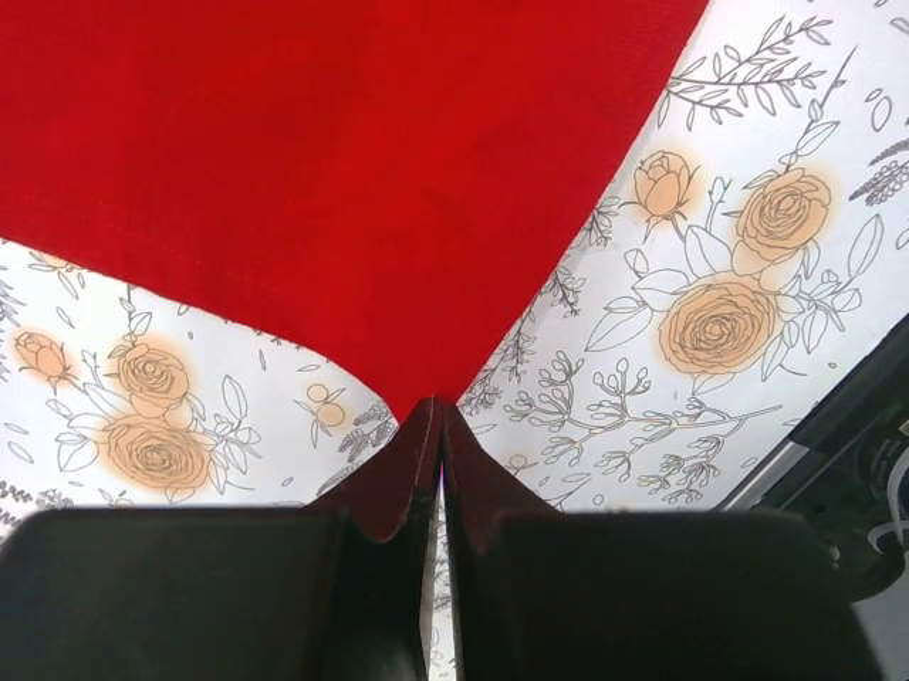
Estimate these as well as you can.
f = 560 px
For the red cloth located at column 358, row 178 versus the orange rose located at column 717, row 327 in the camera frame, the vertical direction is up.
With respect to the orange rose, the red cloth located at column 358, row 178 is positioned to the left in the frame.
